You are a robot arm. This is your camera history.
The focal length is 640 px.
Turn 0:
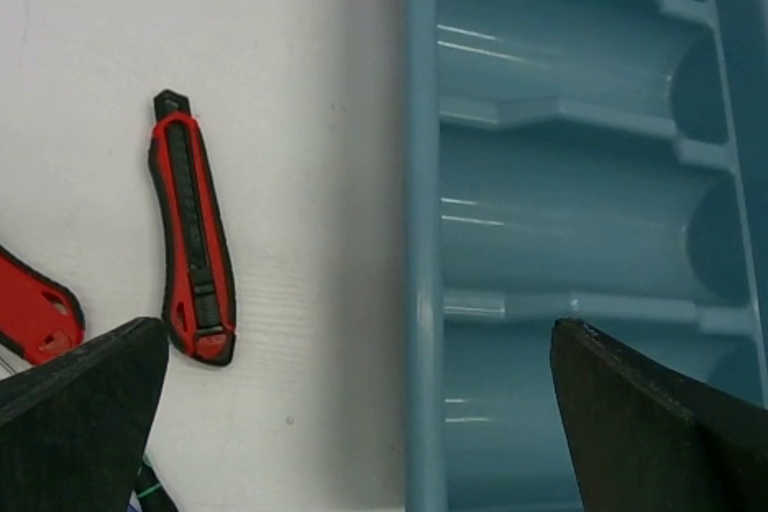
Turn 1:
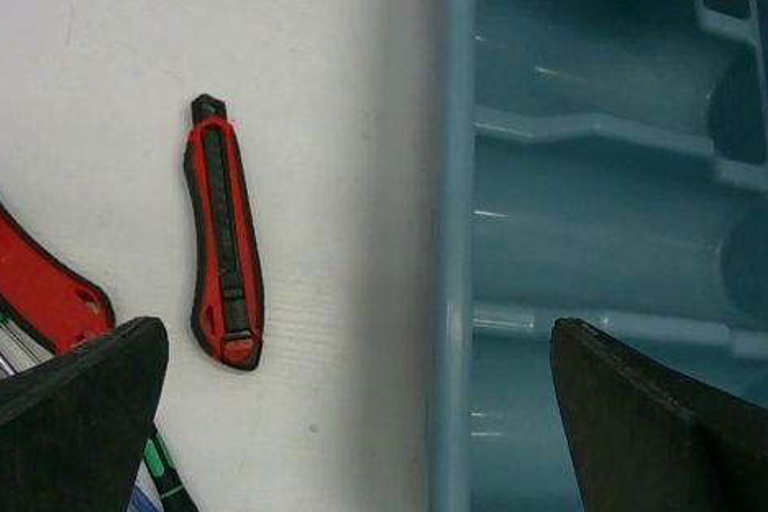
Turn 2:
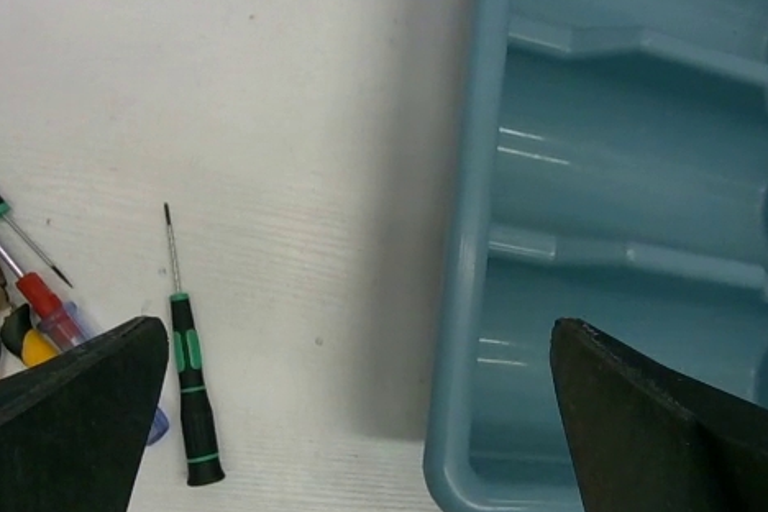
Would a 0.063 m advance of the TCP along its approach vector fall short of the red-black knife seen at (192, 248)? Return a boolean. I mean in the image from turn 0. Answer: True
